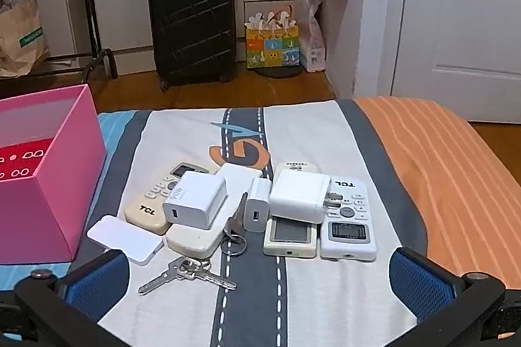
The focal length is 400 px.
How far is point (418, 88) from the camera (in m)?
1.408
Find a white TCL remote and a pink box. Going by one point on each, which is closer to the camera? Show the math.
White TCL remote: at (346, 229), depth ≈ 37.8 cm
Pink box: at (26, 219), depth ≈ 32.7 cm
Compare the depths: 32.7 < 37.8
Answer: pink box
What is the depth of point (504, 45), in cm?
129.1
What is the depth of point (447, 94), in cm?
141.9
